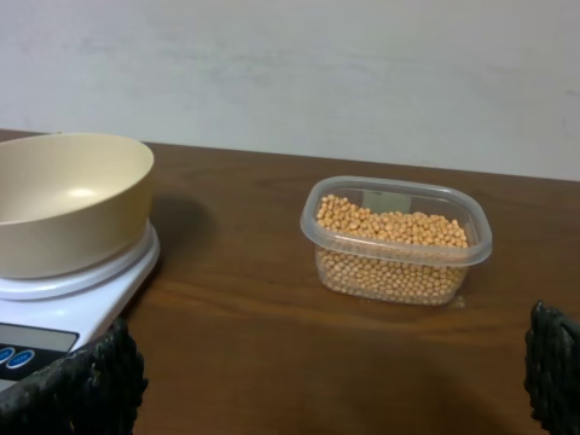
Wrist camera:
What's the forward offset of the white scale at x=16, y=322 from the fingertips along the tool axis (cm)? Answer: Roughly 15.0 cm ahead of the tips.
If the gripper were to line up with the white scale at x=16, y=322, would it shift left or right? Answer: Left!
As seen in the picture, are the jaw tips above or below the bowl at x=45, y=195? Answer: In the picture, the jaw tips are below the bowl at x=45, y=195.
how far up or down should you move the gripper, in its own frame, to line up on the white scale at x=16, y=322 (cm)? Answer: Move the gripper 11.6 cm down.
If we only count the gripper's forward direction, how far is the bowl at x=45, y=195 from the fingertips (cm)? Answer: Looks like 27.6 cm.
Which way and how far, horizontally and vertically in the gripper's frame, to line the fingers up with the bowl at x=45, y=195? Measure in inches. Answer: Shift 10.6 in to the left and 2.6 in down.
